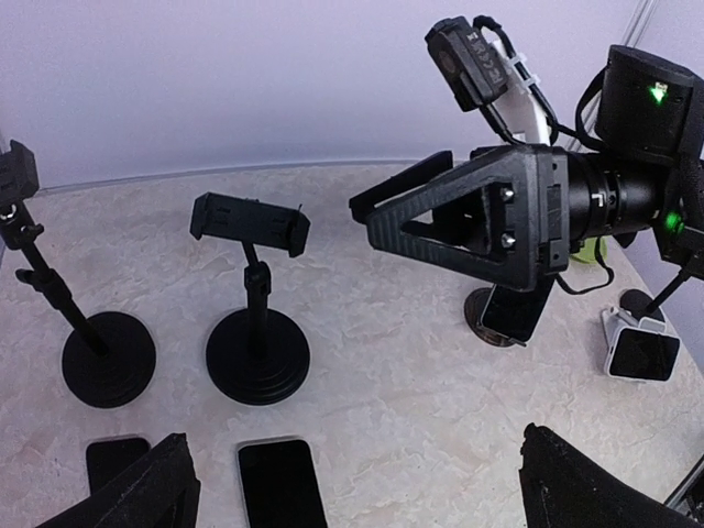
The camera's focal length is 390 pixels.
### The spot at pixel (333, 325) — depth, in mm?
The spot at pixel (333, 325) sits about 452 mm away.

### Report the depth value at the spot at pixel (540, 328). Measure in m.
The camera is 0.510 m from the spot at pixel (540, 328).

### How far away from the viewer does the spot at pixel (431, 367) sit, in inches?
Roughly 17.3 in from the viewpoint.

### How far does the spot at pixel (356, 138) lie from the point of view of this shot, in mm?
It's 667 mm away.

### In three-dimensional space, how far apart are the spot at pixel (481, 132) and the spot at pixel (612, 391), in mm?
That's roughly 548 mm.

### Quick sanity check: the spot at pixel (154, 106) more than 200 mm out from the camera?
Yes.

